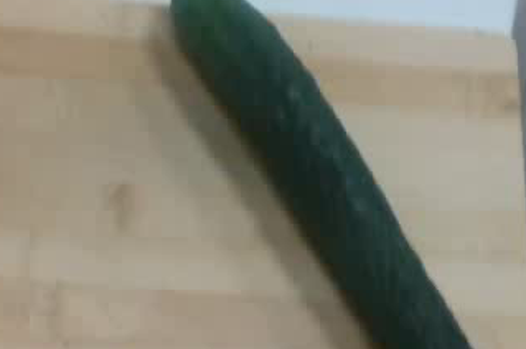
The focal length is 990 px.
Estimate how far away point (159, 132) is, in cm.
45.5
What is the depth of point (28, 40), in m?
0.461
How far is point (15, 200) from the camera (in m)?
0.438
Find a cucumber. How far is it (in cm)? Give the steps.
Pixel: (238, 53)
Endpoints: (332, 275), (401, 233)
Size in pixels = √((401 - 332)² + (275 - 233)²) = 81 px
Real size ≈ 3.5 cm
Distance from the camera = focal length · real size / size in pixels = 990 · 3.5 / 81 = 42.8 cm
